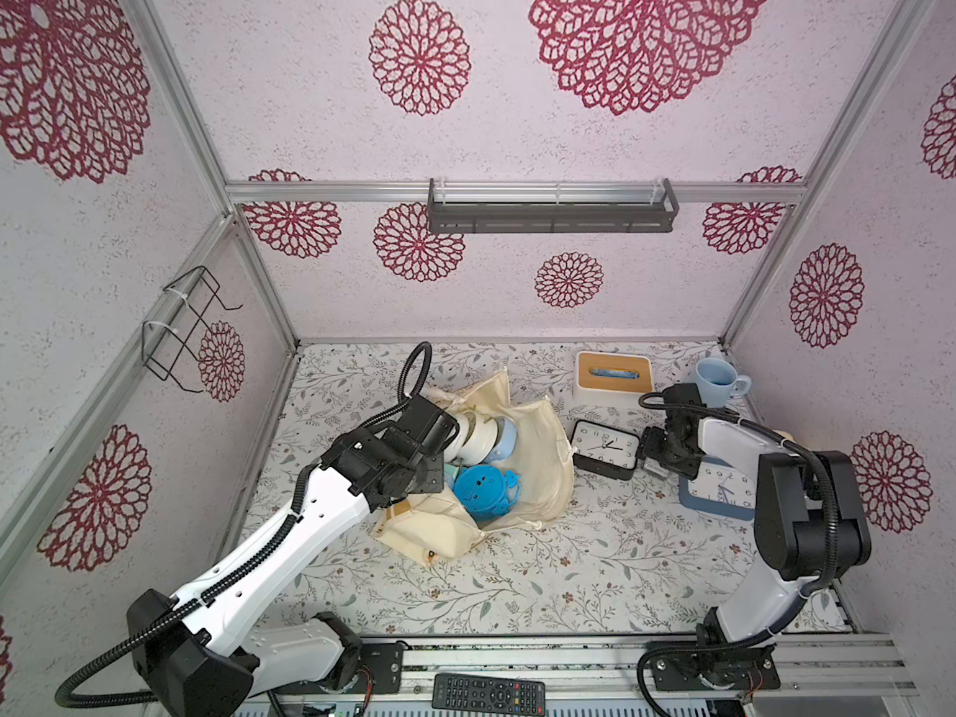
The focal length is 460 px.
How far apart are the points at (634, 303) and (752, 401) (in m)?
0.387
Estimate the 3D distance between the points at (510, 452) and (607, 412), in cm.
28.2
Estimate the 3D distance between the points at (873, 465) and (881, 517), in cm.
9.0
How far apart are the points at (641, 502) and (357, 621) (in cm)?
58.5
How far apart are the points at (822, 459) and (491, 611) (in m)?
0.568
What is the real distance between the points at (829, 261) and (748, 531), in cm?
56.1
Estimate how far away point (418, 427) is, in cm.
56.2
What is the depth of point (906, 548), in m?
0.762
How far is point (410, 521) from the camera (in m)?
0.814
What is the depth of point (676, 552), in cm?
87.8
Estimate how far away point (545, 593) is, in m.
0.832
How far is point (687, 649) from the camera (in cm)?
76.8
